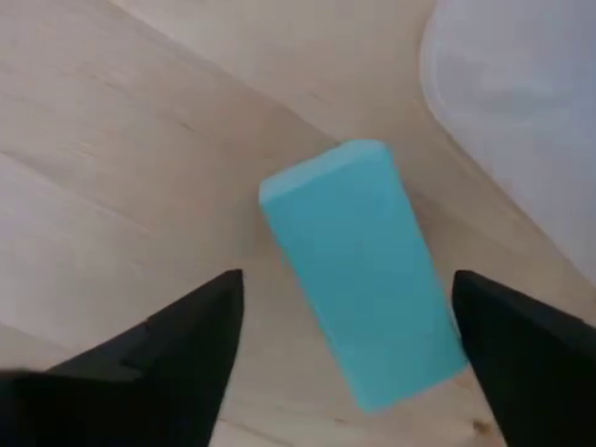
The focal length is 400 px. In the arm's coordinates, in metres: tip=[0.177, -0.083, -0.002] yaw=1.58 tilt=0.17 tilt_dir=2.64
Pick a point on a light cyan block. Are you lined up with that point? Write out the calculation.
Light cyan block: at (364, 267)
Spot straight below the gripper: (351, 287)
Gap right in the image ≈ 0.000 m
Gap up in the image ≈ 0.010 m
Image right, in the arm's axes = (cos(yaw), sin(yaw)) = (cos(1.58), sin(1.58)) = (-0.009, 1.000)
Image up, in the arm's axes = (-sin(yaw), cos(yaw)) = (-1.000, -0.009)
Move = gap right * image right + gap up * image up = 0.000 * (-0.009, 1.000) + 0.010 * (-1.000, -0.009) = (-0.010, 0.000) m
New position = tip + move = (0.177, -0.083) + (-0.010, 0.000) = (0.167, -0.083) m
Length of the move = sqrt((-0.010)^2 + 0.000^2) = 0.010 m
Lined up (within 0.02 m)? 0.010 < 0.02, so yes
